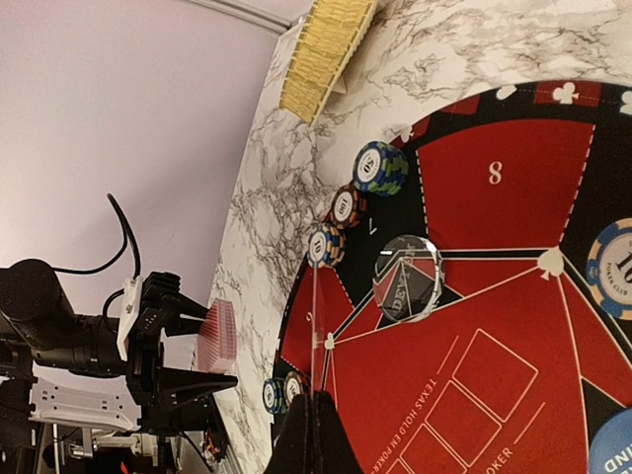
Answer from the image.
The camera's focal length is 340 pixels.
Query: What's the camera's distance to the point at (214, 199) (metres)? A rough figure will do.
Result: 0.69
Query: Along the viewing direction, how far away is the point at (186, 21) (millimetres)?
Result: 555
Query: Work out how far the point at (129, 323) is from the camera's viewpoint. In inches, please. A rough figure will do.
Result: 9
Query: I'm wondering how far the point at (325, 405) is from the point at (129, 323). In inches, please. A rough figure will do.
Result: 8
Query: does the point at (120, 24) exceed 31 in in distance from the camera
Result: no
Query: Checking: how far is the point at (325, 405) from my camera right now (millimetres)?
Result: 82
